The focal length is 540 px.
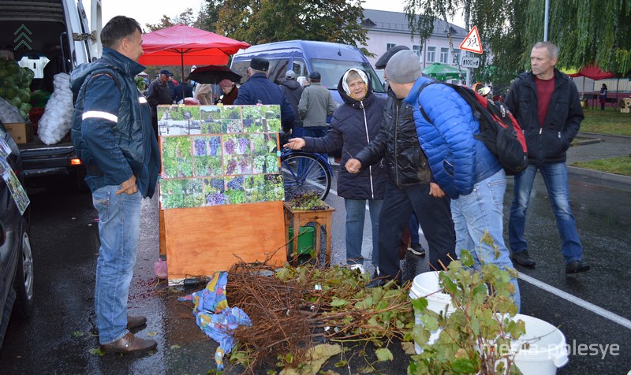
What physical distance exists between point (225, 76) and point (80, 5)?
3940 mm

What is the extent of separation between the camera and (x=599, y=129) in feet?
67.6

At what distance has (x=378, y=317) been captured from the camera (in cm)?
394

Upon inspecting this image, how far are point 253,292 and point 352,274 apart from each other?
0.96m

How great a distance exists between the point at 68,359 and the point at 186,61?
10.4 meters

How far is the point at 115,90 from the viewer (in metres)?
3.50

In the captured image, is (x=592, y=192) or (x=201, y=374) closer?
(x=201, y=374)

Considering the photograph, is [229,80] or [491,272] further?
[229,80]

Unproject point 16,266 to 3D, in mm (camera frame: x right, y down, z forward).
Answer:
(-2201, 584, 4016)

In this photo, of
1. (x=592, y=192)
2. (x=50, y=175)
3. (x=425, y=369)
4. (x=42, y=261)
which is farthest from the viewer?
(x=592, y=192)

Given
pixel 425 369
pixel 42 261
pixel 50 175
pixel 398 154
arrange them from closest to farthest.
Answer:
pixel 425 369, pixel 398 154, pixel 42 261, pixel 50 175

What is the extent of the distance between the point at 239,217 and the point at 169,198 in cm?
66

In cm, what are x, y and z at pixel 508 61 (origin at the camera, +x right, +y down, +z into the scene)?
(758, -494, 2141)

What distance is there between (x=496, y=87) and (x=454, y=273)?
2387 cm

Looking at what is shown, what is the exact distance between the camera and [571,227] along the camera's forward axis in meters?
5.42

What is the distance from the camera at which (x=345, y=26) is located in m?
28.8

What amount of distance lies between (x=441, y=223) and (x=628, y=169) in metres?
8.45

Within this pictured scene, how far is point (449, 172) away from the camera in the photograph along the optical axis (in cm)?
377

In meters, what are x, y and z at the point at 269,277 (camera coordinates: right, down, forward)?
(-0.38, 0.74, 4.47)

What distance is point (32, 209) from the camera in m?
8.30

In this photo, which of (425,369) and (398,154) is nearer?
(425,369)

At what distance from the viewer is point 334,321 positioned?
392cm

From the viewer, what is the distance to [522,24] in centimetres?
2000
